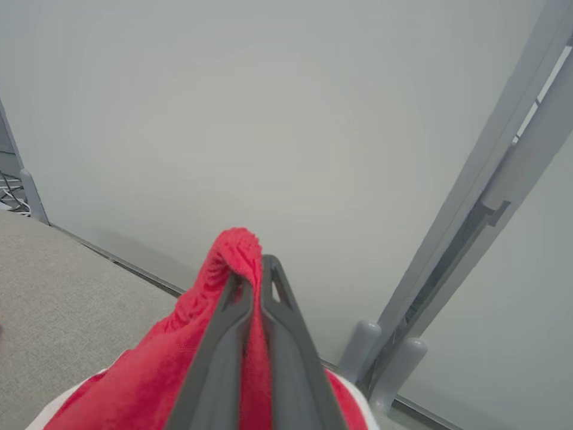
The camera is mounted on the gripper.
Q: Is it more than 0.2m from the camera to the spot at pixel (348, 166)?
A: Yes.
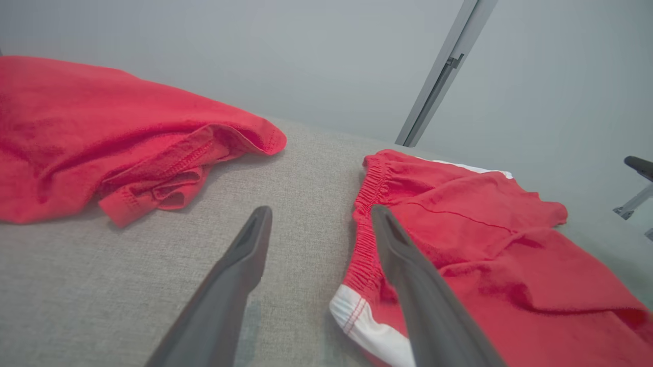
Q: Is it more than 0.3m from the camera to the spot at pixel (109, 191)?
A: No.
